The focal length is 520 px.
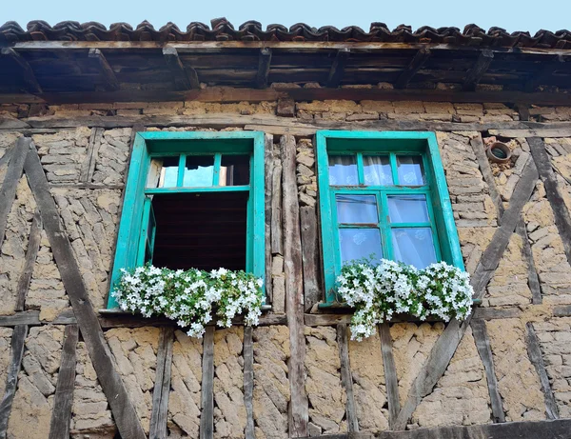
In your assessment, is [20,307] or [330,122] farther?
[330,122]

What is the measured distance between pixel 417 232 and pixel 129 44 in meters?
3.11

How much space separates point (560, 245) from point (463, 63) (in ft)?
6.43

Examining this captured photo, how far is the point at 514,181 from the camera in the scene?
4.84 metres

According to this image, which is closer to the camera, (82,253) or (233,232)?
(82,253)

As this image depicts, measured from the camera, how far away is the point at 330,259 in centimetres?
427

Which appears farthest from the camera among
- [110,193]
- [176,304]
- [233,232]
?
[233,232]

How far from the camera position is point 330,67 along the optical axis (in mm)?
5078

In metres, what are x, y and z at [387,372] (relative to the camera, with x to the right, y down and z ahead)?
(0.76, 1.14, 3.85)

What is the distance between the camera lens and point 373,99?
5285mm

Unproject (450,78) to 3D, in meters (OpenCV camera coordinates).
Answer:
(1.69, -1.44, 5.31)

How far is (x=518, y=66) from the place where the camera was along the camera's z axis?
5219 millimetres

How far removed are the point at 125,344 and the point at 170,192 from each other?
1.42m

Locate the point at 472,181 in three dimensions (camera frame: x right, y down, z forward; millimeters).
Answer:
(1725, -351, 4797)

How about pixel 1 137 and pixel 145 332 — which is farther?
pixel 1 137

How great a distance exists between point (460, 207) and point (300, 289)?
166 centimetres

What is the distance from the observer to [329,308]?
4.03 m

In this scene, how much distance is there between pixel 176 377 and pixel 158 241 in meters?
3.62

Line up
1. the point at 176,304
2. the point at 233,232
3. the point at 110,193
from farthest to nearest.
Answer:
1. the point at 233,232
2. the point at 110,193
3. the point at 176,304

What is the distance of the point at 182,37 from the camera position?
15.6ft

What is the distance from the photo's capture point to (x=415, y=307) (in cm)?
393

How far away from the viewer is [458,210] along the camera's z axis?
15.2 feet

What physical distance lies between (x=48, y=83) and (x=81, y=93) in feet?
1.12
